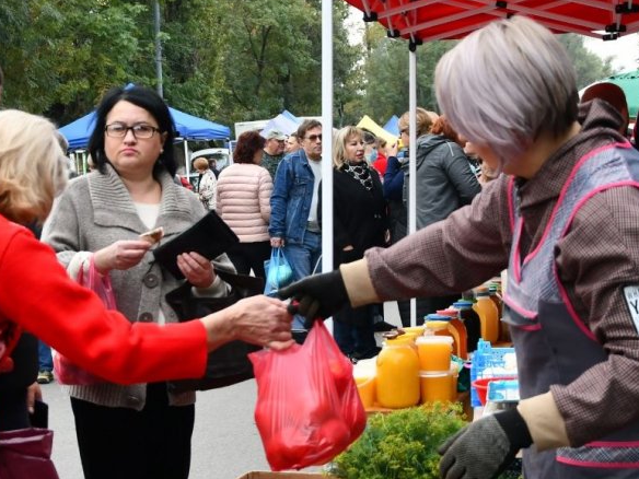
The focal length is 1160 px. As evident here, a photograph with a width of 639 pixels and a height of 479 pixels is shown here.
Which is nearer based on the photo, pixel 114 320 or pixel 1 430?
pixel 114 320

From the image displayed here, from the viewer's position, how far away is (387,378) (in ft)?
20.7

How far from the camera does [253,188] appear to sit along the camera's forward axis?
1130cm

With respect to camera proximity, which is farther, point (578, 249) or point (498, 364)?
point (498, 364)

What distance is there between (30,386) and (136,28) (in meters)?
30.4

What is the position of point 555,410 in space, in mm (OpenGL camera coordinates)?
(448, -325, -2165)

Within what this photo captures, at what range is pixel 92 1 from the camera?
30.9 m

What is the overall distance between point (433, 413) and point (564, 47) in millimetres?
2136

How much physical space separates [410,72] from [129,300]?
569cm

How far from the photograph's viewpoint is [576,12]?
8.20m

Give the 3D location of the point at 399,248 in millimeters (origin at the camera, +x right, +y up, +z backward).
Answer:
(201, -23, -2877)

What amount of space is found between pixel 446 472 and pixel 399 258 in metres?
0.72

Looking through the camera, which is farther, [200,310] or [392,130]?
[392,130]

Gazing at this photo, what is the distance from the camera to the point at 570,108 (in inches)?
91.7

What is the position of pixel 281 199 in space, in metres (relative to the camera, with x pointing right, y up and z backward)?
(-0.34, 0.36, -10.42)

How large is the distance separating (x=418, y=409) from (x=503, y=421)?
203 cm

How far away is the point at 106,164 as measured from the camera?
13.3ft

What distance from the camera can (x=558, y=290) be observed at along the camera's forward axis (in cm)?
225

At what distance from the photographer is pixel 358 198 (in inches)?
397

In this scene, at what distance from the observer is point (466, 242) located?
2.78 m

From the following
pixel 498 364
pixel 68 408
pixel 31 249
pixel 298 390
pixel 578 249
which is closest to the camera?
pixel 578 249

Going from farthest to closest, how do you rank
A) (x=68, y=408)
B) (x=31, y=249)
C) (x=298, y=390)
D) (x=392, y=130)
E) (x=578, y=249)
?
(x=392, y=130) > (x=68, y=408) > (x=298, y=390) > (x=31, y=249) > (x=578, y=249)

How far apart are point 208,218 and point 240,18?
46.4 meters
